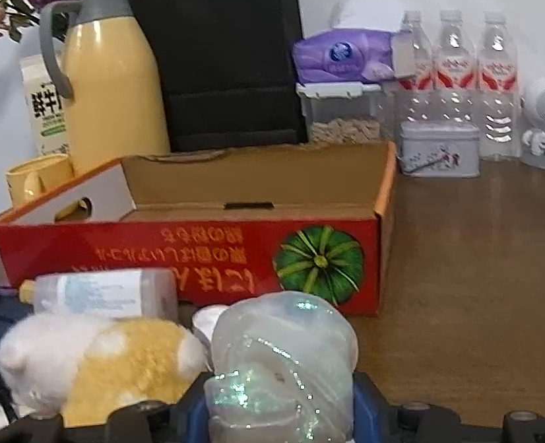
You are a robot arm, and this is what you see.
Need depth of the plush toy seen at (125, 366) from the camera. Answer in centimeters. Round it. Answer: Its depth is about 20 cm.
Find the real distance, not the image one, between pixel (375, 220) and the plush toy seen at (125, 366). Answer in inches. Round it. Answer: Looks like 7 in.
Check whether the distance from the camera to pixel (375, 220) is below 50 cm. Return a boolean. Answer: True
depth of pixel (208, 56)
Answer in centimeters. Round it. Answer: About 68 cm.
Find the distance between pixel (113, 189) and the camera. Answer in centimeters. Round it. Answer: Roughly 56 cm.
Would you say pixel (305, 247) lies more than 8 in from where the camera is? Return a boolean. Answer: True
